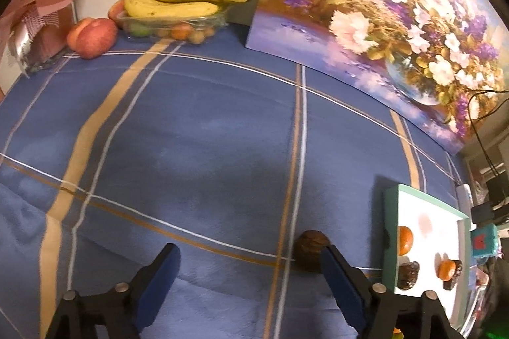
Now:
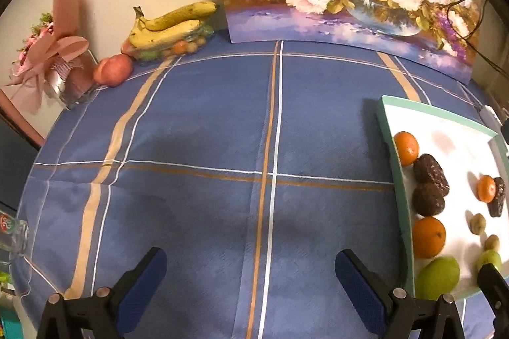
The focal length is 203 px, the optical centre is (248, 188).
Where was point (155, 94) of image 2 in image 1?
[142, 92]
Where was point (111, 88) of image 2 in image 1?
[83, 60]
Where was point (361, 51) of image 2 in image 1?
[377, 105]
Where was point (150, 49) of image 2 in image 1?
[146, 23]
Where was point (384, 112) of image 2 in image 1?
[397, 202]
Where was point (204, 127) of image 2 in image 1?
[209, 176]
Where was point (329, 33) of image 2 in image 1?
[355, 76]
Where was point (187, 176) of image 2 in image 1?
[187, 246]
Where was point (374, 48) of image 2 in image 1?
[389, 105]
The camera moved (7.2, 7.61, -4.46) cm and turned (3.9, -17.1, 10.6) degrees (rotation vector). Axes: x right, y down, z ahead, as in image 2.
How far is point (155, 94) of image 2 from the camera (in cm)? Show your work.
Match in image 1: (142, 92)
Lens distortion: too large to triangulate
Depth ≈ 28.3 cm
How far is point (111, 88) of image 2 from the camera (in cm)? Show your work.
Match in image 1: (83, 60)
Lens distortion: too large to triangulate
Depth ≈ 34.5 cm
